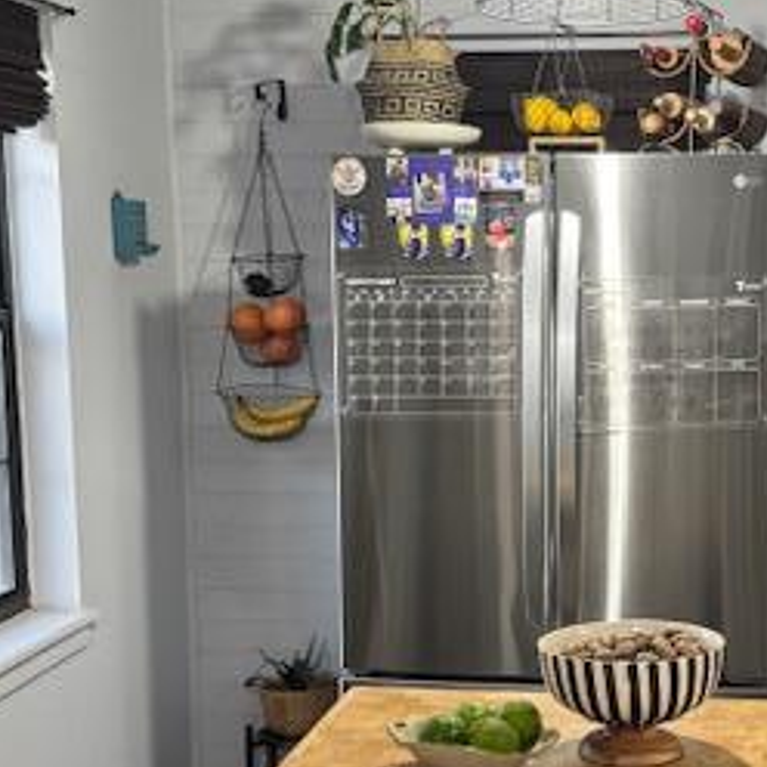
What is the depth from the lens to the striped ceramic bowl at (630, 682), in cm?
200.2
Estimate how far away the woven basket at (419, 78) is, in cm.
354.9
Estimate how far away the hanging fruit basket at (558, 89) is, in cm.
360.5
